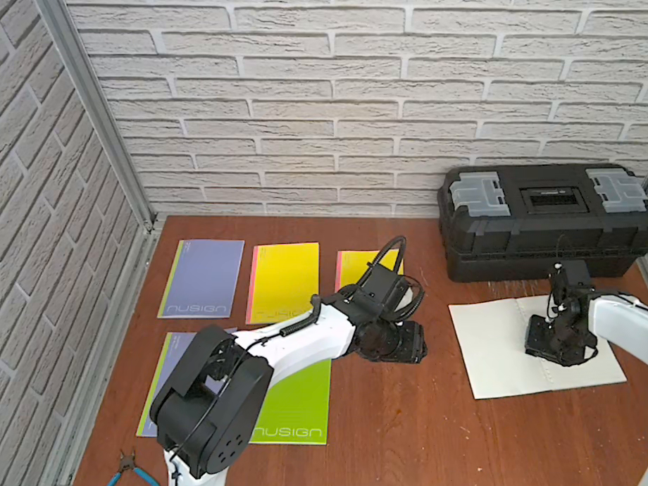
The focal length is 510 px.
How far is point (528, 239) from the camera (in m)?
1.002
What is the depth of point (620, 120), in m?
1.065
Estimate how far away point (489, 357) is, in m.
0.987
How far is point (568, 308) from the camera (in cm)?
74.9
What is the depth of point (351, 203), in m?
1.230
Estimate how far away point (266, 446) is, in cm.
88.9
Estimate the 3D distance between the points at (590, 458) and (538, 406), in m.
0.117
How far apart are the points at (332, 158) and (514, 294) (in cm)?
49.9
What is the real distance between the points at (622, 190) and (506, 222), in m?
0.263
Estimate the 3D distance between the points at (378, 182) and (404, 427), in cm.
56.5
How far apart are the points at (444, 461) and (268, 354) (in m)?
0.472
